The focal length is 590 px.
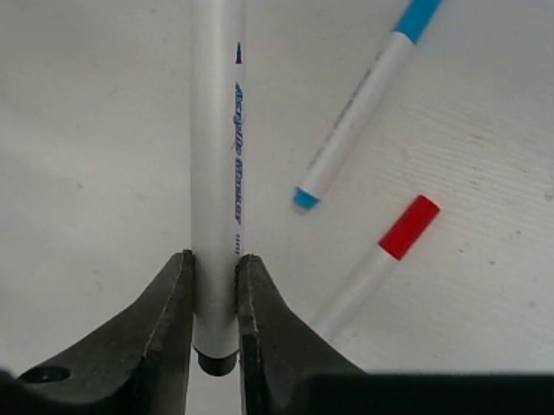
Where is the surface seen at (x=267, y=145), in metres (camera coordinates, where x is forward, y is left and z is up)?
(0.294, 0.005, 0.031)

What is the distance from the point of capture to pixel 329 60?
29.0 cm

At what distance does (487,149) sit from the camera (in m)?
0.269

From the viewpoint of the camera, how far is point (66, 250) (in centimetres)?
31.6

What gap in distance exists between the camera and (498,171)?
268 mm

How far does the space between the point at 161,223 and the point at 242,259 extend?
0.173 meters

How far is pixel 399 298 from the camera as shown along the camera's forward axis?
273 millimetres

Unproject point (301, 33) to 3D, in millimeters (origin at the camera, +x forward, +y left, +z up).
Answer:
(294, -12, 88)

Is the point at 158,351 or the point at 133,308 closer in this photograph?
the point at 158,351

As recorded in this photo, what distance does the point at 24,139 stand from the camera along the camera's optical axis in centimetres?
32.8

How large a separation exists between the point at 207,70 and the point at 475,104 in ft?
0.589

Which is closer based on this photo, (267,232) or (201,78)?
(201,78)

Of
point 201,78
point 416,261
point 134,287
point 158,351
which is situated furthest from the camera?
point 134,287

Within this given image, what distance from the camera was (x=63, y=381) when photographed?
7.0 cm

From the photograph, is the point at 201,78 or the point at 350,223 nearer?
the point at 201,78

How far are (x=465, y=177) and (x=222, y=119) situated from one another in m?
0.171

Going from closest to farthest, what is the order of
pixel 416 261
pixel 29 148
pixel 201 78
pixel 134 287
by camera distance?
pixel 201 78, pixel 416 261, pixel 134 287, pixel 29 148

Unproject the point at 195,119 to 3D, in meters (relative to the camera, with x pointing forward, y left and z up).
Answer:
(0.133, 0.019, 0.020)

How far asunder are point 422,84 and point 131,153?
153 millimetres

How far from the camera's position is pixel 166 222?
11.95 inches

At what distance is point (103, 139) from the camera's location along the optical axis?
316mm

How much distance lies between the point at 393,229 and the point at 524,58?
9.7cm

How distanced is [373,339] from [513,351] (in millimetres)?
60
